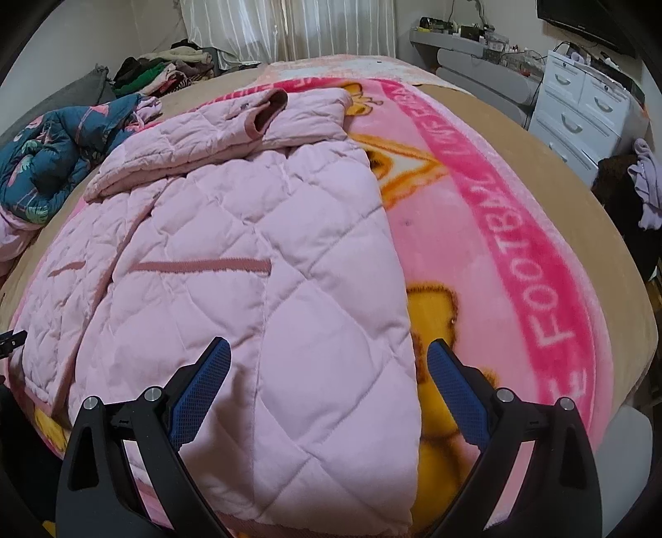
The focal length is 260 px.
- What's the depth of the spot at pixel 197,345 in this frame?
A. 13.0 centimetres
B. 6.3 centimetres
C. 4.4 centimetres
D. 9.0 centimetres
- A
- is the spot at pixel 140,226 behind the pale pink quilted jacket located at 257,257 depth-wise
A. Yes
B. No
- A
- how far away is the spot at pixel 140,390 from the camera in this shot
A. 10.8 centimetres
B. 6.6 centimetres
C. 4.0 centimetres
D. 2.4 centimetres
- A
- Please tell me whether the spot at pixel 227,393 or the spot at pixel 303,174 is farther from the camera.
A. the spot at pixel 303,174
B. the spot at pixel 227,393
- A
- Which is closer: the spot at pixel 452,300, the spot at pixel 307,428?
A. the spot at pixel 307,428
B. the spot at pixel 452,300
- A
